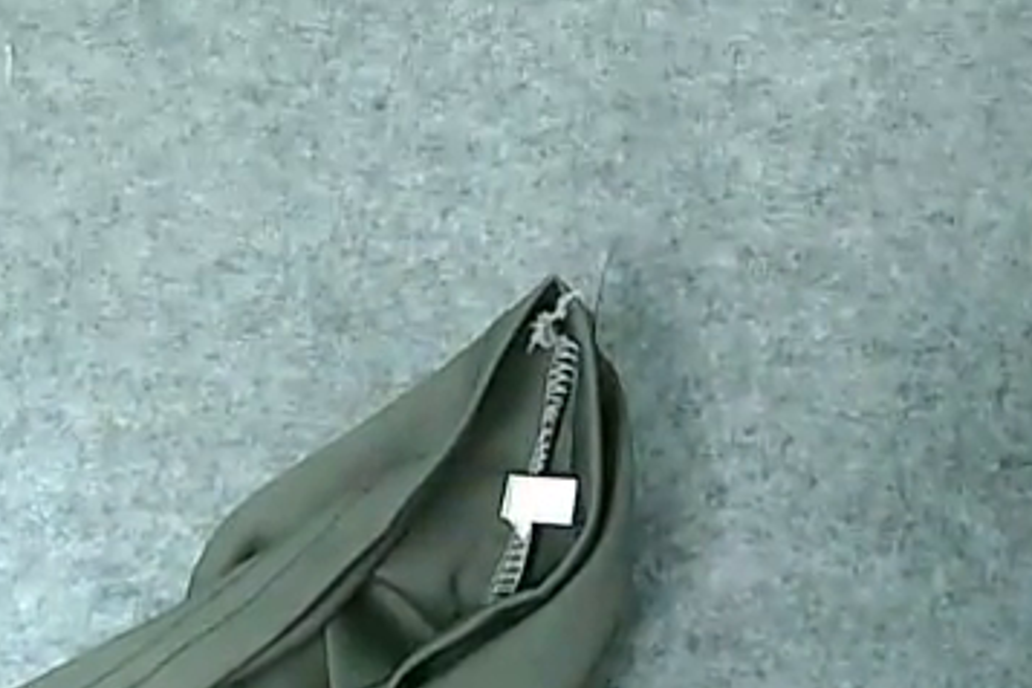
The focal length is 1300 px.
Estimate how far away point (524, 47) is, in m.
0.364
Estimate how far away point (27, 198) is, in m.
0.374
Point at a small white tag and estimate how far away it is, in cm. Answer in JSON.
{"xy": [533, 498], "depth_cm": 30.2}
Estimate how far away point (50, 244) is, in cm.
37.0
